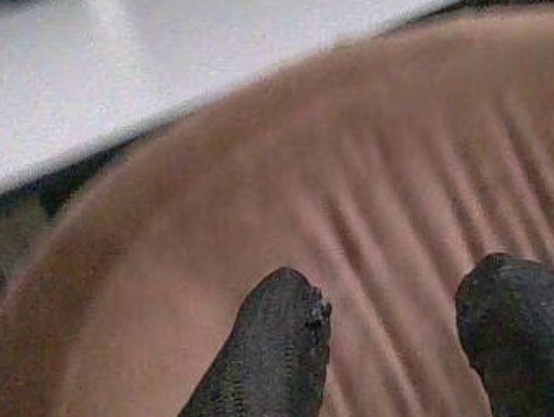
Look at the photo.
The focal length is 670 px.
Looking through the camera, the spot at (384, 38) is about 606 mm away.
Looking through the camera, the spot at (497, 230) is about 547 mm away.
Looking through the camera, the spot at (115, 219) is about 482 mm away.
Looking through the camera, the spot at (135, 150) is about 548 mm away.
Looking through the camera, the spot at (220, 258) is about 475 mm away.
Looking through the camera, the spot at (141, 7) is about 926 mm away.
